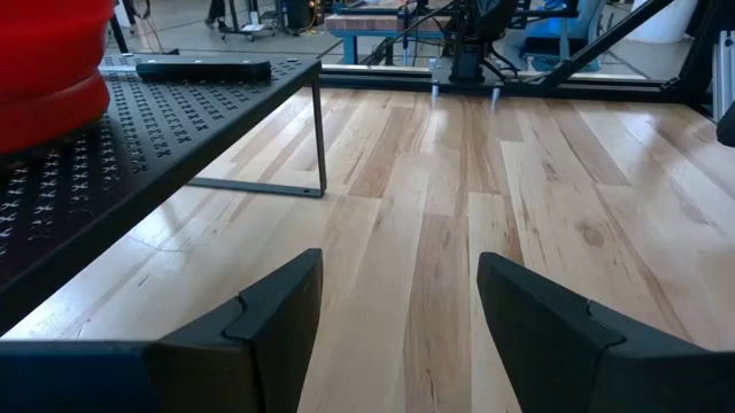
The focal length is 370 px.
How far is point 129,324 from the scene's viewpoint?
26.8 cm

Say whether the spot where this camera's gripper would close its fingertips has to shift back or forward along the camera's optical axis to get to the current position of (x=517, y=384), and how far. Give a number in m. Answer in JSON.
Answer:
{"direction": "back", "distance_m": 0.025}

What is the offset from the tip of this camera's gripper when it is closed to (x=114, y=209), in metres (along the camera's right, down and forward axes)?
(-0.109, -0.019, 0.033)

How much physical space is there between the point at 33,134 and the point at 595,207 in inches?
16.94

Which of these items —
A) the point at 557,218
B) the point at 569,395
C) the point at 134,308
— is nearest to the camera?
the point at 569,395

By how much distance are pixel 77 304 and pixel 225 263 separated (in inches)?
4.37

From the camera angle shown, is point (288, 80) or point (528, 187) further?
point (528, 187)

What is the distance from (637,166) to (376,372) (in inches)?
15.94

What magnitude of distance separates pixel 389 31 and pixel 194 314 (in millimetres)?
1537

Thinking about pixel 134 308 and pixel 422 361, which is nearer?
pixel 422 361

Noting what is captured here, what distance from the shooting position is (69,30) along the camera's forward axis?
0.528 ft

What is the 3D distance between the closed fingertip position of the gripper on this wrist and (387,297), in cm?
17.9

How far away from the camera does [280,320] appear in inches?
2.76

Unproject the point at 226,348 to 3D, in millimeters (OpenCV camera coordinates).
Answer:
(-21, 20, 54)

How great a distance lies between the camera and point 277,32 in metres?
4.168

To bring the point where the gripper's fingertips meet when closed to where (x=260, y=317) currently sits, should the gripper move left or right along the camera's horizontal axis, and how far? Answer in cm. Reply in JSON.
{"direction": "left", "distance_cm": 3.0}

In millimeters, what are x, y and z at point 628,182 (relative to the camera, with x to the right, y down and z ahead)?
(287, -29, 408)

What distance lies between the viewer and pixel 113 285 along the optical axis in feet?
0.986

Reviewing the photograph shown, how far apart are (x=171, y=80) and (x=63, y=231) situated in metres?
0.204

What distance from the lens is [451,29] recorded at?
2.109 ft

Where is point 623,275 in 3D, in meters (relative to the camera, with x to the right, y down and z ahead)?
(0.200, 0.053, 0.292)

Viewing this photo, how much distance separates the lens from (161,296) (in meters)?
0.289

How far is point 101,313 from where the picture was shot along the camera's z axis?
10.86 inches

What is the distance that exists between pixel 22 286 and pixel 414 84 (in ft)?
2.169

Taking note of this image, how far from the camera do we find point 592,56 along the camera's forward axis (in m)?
0.602

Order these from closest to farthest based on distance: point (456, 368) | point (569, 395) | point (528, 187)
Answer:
point (569, 395) → point (456, 368) → point (528, 187)

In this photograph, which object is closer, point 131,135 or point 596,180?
point 131,135
